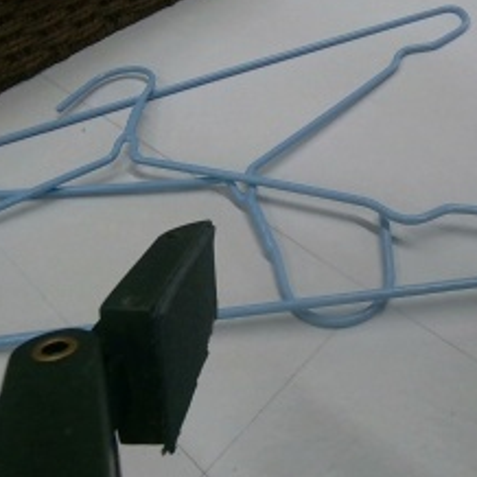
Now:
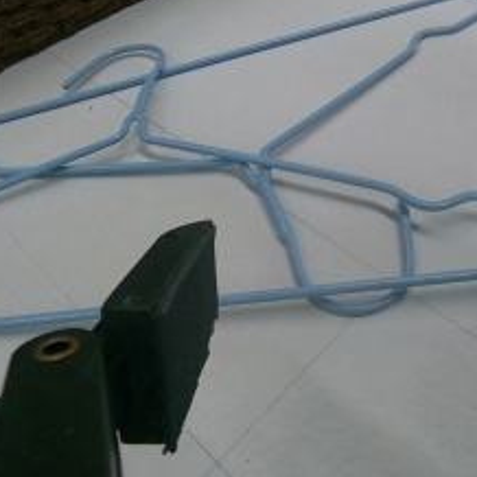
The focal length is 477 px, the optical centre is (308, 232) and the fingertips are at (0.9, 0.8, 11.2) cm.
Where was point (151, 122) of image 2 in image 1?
[142, 143]
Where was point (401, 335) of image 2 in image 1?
[382, 346]
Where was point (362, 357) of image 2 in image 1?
[343, 368]
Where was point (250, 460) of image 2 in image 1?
[236, 469]
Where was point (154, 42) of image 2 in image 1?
[145, 64]
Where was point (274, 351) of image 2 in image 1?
[259, 363]
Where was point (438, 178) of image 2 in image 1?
[417, 192]
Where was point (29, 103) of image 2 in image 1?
[23, 127]
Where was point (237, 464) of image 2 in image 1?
[223, 474]
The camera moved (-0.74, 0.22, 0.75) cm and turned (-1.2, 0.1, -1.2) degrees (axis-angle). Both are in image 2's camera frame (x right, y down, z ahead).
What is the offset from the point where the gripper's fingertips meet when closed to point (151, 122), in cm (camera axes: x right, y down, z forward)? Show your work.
In image 1: (142, 143)
Lens distortion: small
With the camera's turn undone = (142, 143) rotated by (1.2, -0.1, 1.2) degrees = (142, 129)
Disparity in x = 142 - 151 = -9 px, too small to triangulate
Depth by eye ≈ 26.5 cm
Right of the camera = (x - centre x) × depth / focal length = (151 - 308) × 26.5 / 477 = -8.7 cm
Down from the camera = (y - centre y) × depth / focal length = (122 - 232) × 26.5 / 477 = -6.1 cm
Offset = (right, down, depth) - fingertips = (-8.7, -6.1, 26.5) - (0.9, 0.8, 11.2) = (-9.6, -6.9, 15.3) cm
Between the fingers? no
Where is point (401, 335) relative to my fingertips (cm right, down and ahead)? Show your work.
In image 1: (382, 346)
Lens distortion: small
With the camera's turn undone = (382, 346) rotated by (1.2, -0.1, 1.2) degrees = (379, 337)
Disparity in x = 379 - 401 = -22 px
Pixels from centre = 379 - 308 = 71 px
Depth = (focal length × move right - pixels from centre × move ahead) / disparity = (477 × (-0.74) - 71 × 0.75) / (-22) = (-352.98 - 53.25) / (-22) = -406.23 / (-22) = 18.5 cm
Right of the camera = (x - centre x) × depth / focal length = (401 - 308) × 18.5 / 477 = 3.6 cm
Down from the camera = (y - centre y) × depth / focal length = (335 - 232) × 18.5 / 477 = 4.0 cm
Offset = (right, down, depth) - fingertips = (3.6, 4.0, 18.5) - (0.9, 0.8, 11.2) = (2.7, 3.2, 7.3) cm
Between the fingers? no
